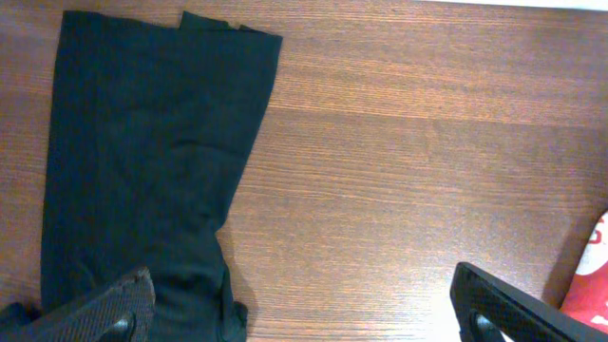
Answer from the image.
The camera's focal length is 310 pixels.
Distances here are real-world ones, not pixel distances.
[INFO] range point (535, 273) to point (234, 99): 41.1 cm
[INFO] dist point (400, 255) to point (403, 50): 24.7 cm
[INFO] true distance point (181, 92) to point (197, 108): 2.7 cm
